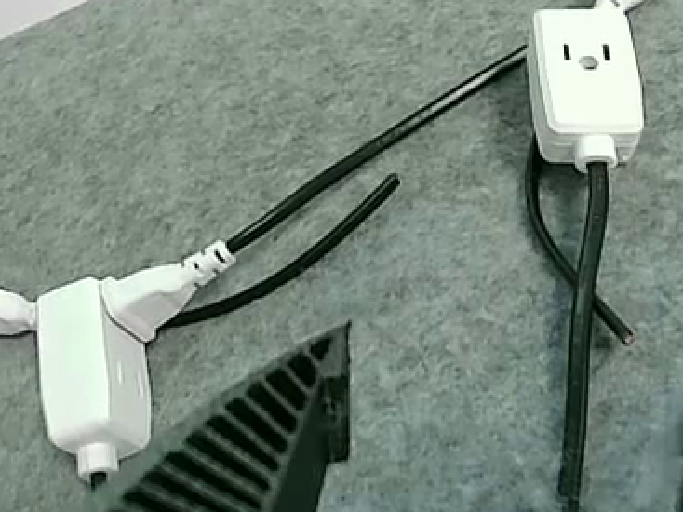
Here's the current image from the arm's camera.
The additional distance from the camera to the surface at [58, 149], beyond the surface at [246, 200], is 6.3 cm.
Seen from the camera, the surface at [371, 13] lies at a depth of 33.1 cm.
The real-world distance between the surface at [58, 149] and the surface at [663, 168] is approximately 24.1 cm.
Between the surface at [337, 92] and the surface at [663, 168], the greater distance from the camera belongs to the surface at [337, 92].
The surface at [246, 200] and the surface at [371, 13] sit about 9.7 cm from each other.
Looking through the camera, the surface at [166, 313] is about 25.2 cm away.
